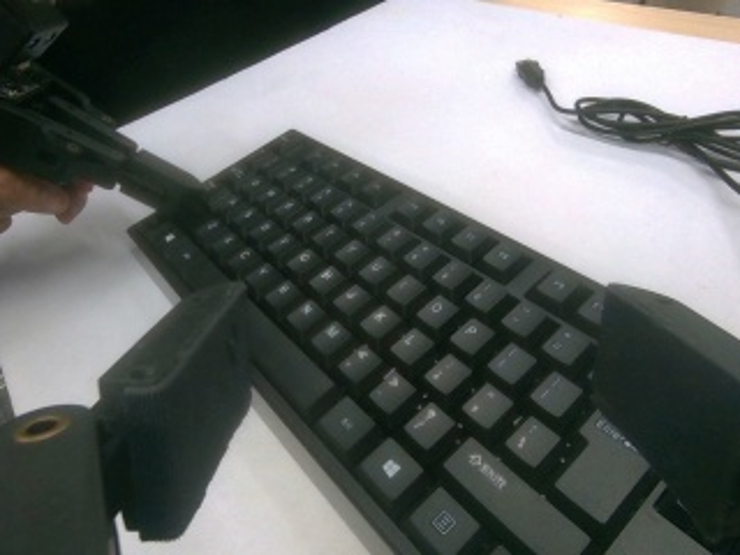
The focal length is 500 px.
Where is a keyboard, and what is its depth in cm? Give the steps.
Position in the image: (422, 331)
Opposite edges: (337, 485), (589, 277)
Size in pixels = sqrt((589 - 337)^2 + (485 - 277)^2) = 327 px
Physical size ≈ 12.7 cm
Distance from the camera = focal length * physical size / size in pixels = 500 * 12.7 / 327 = 19.4 cm
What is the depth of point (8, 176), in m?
0.25
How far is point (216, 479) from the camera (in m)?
0.20
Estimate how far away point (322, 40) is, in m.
0.51
